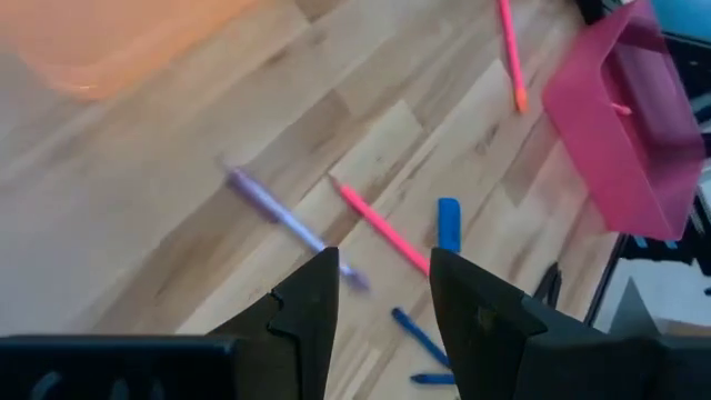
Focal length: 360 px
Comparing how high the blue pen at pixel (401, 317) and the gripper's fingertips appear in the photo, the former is lower.
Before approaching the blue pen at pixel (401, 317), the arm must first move 0.025 m to the right and 0.133 m down.
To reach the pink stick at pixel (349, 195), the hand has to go left.
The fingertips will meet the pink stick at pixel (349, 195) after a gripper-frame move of 0.017 m to the left, 0.033 m down and 0.166 m forward.
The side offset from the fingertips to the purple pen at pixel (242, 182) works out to 0.087 m to the left.
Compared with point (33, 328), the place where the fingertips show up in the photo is higher.
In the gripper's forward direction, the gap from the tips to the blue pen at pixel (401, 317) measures 0.149 m.
